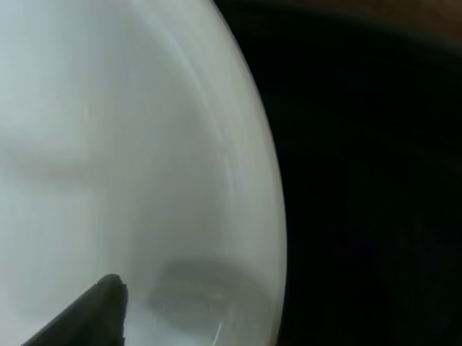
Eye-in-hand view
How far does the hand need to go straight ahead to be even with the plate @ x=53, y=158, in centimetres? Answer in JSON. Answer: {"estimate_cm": 2.4}
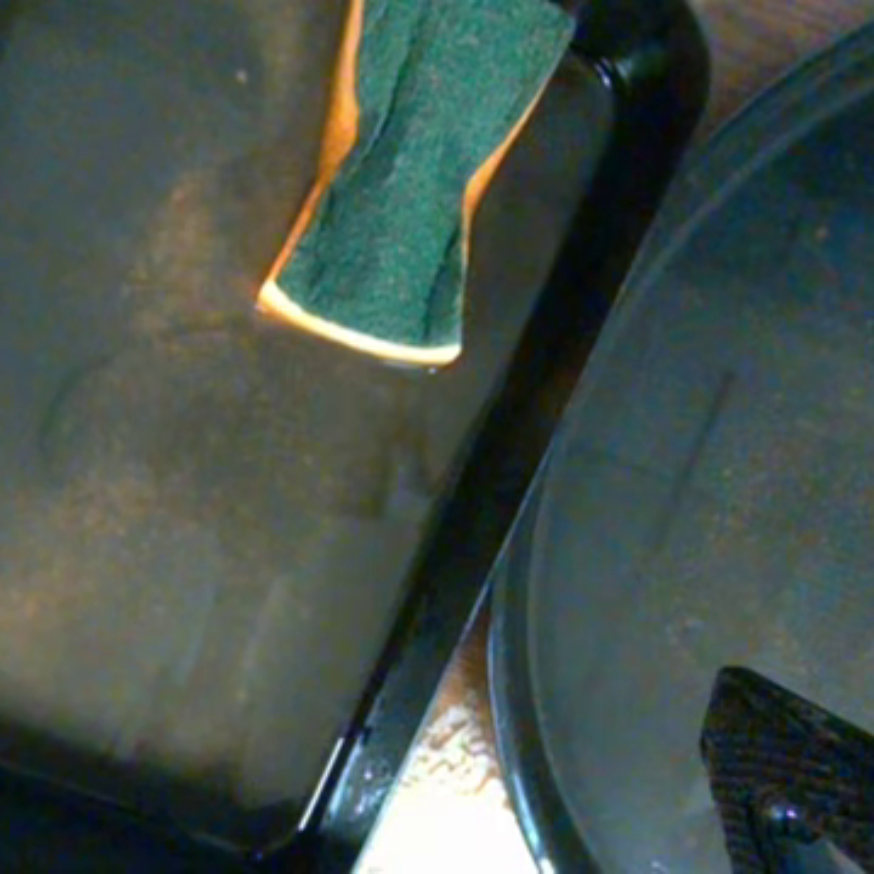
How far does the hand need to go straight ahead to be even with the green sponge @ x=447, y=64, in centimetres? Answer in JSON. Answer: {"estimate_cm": 14.2}
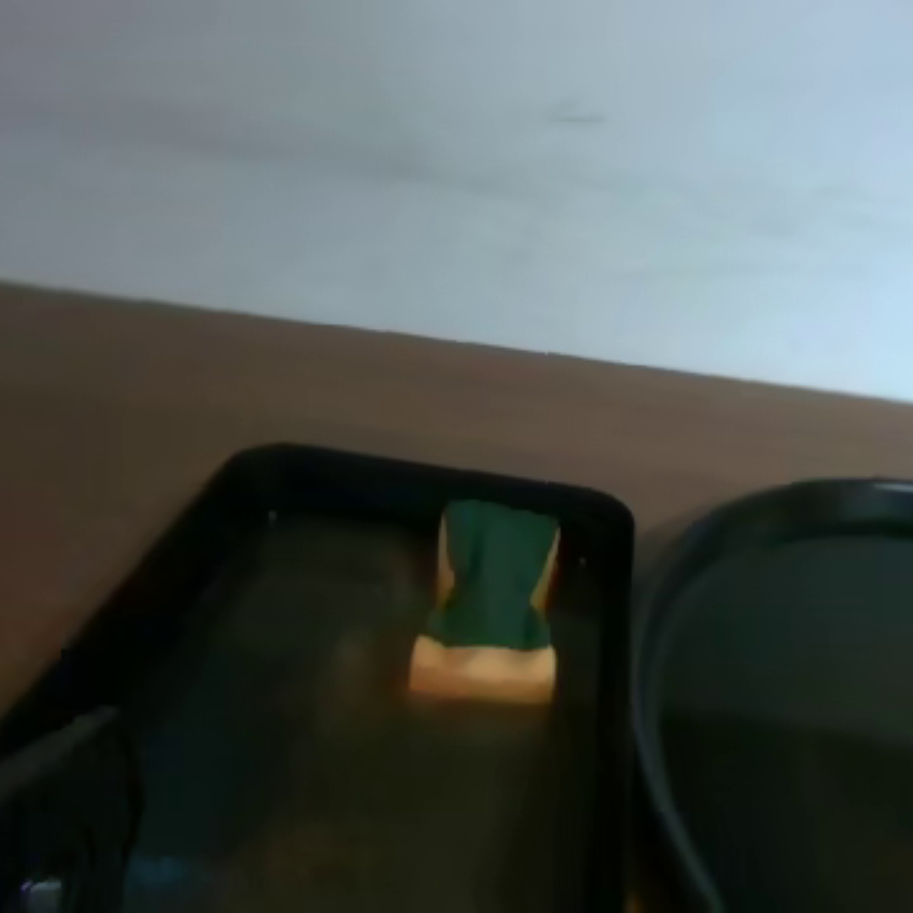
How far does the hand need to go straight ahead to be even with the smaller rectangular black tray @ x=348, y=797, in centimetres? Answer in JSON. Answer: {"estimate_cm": 12.6}
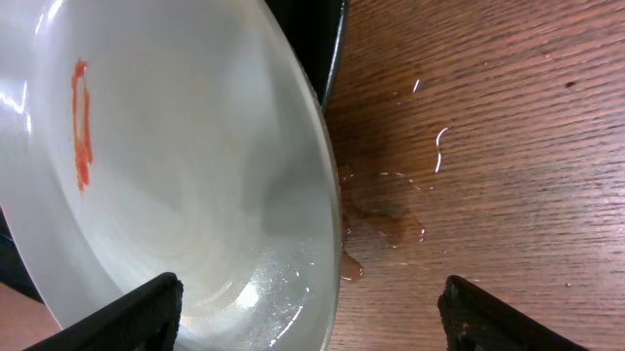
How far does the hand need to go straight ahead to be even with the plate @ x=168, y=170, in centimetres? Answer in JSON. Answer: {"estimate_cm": 4.8}
